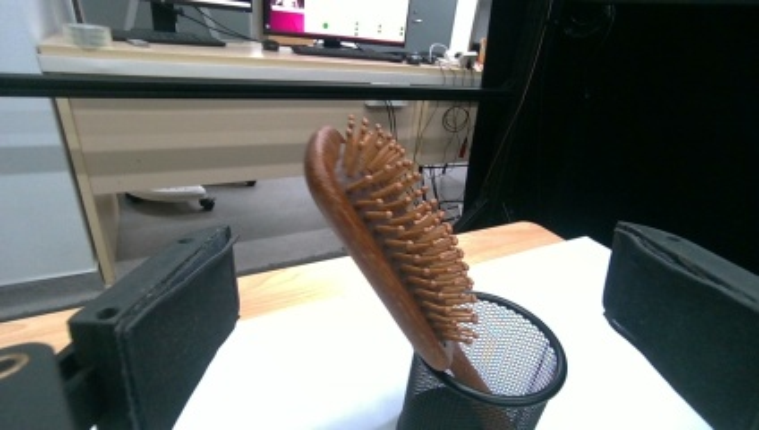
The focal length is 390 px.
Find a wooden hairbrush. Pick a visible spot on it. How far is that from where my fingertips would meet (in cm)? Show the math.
Where the fingertips would meet: pixel (413, 240), depth ≈ 11.4 cm
Wooden hairbrush: pixel (389, 226), depth ≈ 15.6 cm
Forward = object depth - fingertip depth = 15.6 - 11.4 = 4.2 cm
Right of the fingertips ≈ -0.6 cm
Down from the fingertips ≈ -0.3 cm
Total distance = √(forward² + right² + down²) = √(4.2² + (-0.6)² + (-0.3)²) = 4.3 cm
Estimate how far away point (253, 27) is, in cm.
154.4
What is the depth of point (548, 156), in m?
1.457
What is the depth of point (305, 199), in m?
2.018
